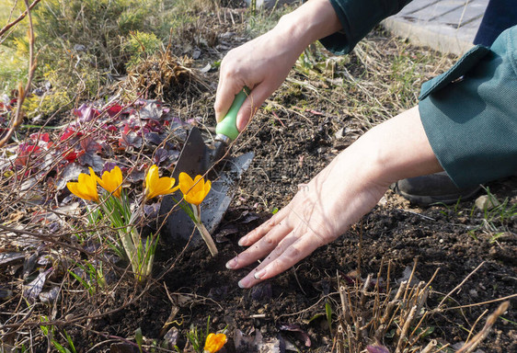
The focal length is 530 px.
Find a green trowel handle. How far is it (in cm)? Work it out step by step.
Pixel: (232, 116)
Endpoints: (224, 135), (245, 86)
Apparent span = √((245 - 224)² + (135 - 86)²) = 53 px
Actual span ≈ 5.6 cm
Distance from the camera = focal length × actual span / apparent span = 530 × 5.6 / 53 = 56.0 cm
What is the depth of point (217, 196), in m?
0.59
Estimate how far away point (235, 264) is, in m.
0.53
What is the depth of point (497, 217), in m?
0.60
